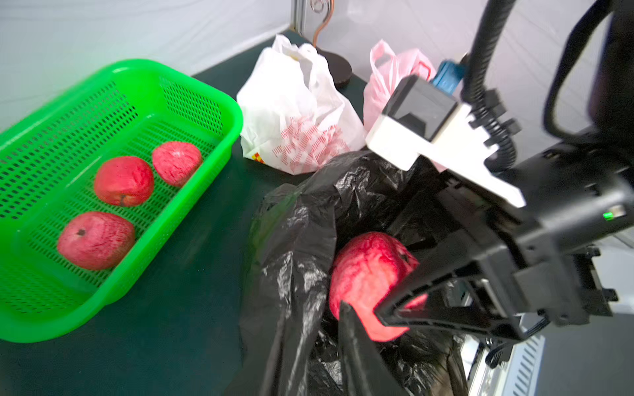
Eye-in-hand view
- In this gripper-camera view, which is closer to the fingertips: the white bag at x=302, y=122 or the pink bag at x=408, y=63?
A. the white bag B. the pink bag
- A
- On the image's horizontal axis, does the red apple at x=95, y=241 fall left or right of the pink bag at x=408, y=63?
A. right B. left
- B
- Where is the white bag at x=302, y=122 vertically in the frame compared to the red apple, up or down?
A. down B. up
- B
